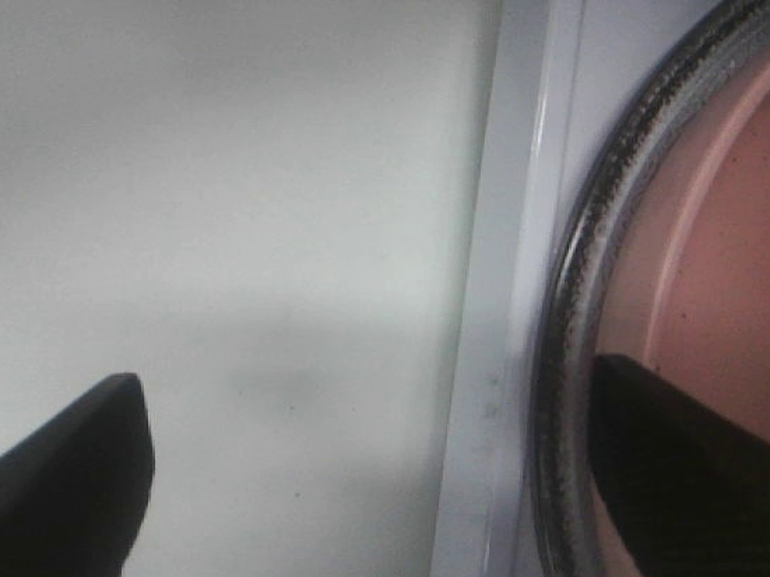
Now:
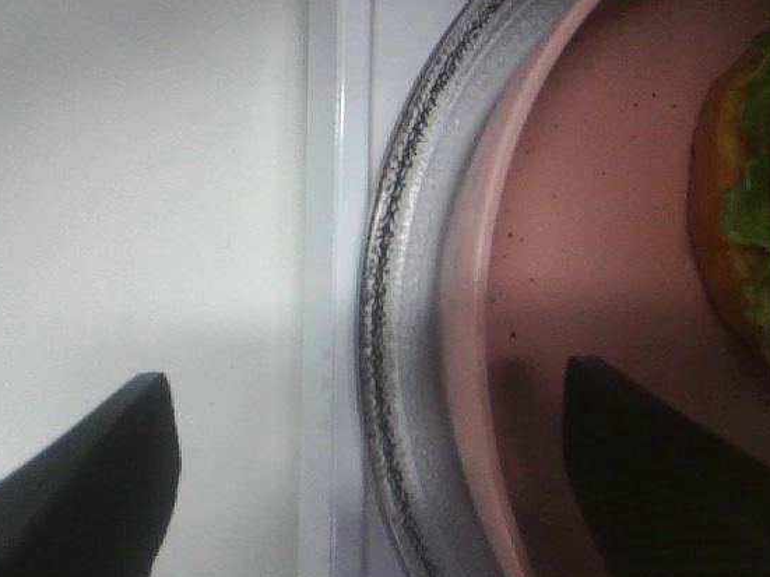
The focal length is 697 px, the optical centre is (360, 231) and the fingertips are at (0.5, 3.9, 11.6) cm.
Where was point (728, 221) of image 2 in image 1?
out of view
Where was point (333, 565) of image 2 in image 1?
out of view
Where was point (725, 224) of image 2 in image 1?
out of view
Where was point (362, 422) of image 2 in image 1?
[531, 449]
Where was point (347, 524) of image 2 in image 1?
[500, 540]
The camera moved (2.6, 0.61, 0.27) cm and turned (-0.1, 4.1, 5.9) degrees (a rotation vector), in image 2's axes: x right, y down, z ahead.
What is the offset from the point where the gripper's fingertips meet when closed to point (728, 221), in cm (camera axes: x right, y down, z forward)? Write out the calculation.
Same point in image 1: out of view, so can't triangulate
Depth ≈ 18.2 cm
Right of the camera = (x - centre x) · depth / focal length = (728 - 360) · 18.2 / 697 = 9.6 cm
Down from the camera = (y - centre y) · depth / focal length = (221 - 231) · 18.2 / 697 = -0.3 cm
From the fingertips = (right, down, depth) - fingertips = (9.6, -0.3, 18.2) - (0.5, 3.9, 11.6) = (9.1, -4.2, 6.6) cm
Would closing now pinch that exact spot? no
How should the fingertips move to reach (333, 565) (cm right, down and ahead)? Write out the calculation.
Same point in image 1: out of view, so can't triangulate
Depth ≈ 15.9 cm
Right of the camera = (x - centre x) · depth / focal length = (333 - 360) · 15.9 / 697 = -0.6 cm
Down from the camera = (y - centre y) · depth / focal length = (565 - 231) · 15.9 / 697 = 7.6 cm
From the fingertips = (right, down, depth) - fingertips = (-0.6, 7.6, 15.9) - (0.5, 3.9, 11.6) = (-1.1, 3.7, 4.3) cm
Would closing now pinch that exact spot? no
